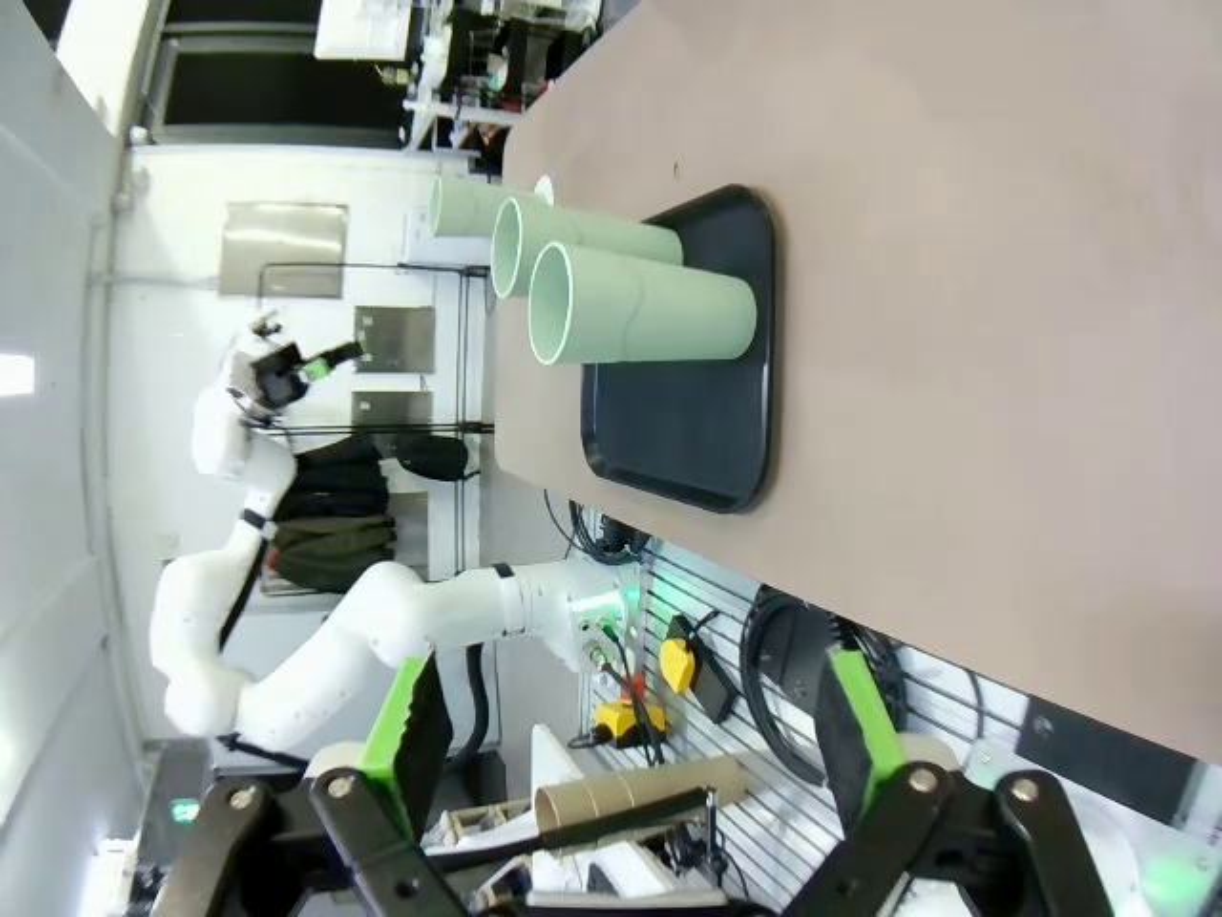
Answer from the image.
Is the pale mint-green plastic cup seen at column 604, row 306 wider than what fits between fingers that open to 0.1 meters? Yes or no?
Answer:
No
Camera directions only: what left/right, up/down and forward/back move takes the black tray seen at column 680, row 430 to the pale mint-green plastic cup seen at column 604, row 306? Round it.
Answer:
0.07 meters to the left, then 0.07 meters up, then 0.17 meters back
